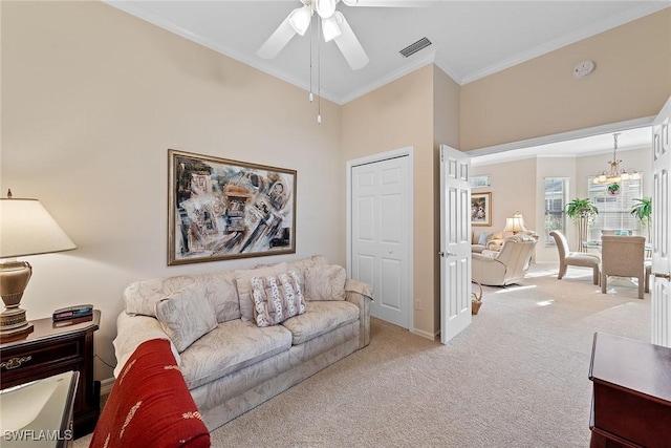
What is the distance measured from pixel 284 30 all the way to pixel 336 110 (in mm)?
2131

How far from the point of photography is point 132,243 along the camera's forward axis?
2.19 m

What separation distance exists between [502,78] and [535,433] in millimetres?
3355

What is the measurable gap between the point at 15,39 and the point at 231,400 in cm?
284

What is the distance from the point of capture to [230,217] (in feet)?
8.86

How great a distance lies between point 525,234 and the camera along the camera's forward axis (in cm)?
543

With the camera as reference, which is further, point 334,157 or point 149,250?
point 334,157

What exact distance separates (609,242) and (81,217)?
725cm

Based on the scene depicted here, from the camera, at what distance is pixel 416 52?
283cm

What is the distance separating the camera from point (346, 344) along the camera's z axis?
2574 millimetres

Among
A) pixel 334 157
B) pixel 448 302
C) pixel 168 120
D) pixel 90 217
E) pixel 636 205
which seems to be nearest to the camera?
pixel 90 217

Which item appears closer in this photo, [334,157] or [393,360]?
[393,360]

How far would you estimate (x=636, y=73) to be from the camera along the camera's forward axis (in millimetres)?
2217

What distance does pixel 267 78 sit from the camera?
3.03m

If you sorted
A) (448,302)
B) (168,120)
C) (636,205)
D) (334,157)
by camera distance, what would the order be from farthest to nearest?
(636,205) > (334,157) > (448,302) > (168,120)

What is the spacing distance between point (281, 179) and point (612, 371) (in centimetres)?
295

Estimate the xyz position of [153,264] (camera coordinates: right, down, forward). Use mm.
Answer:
(-1597, 359, 2291)

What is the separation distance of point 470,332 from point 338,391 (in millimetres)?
1890

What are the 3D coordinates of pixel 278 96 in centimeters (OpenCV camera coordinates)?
(-69, -154, 313)

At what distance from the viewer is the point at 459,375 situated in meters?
2.28

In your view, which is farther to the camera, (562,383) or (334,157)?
(334,157)

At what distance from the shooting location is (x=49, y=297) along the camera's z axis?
185 centimetres

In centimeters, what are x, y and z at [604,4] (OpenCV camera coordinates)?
(223, -182, 217)
